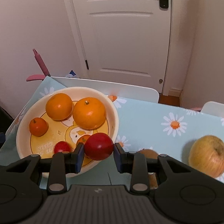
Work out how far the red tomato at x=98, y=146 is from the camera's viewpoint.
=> Roughly 5.3 inches
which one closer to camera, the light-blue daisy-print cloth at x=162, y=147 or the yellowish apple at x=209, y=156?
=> The yellowish apple
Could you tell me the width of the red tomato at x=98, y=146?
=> Roughly 1.2 inches
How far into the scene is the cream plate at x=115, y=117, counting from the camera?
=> Roughly 9.7 inches
